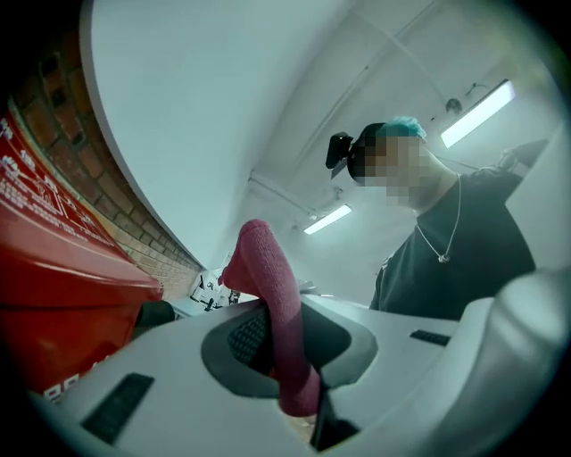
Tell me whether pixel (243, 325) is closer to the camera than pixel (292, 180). yes
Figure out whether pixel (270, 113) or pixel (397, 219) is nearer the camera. pixel (270, 113)
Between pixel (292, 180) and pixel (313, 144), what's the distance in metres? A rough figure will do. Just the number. 0.8
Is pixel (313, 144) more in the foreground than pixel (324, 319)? no
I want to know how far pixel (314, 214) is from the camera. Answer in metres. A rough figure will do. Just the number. 2.4
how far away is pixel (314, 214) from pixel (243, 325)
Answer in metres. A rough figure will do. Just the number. 2.4
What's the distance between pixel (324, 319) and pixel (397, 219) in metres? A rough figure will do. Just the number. 2.7
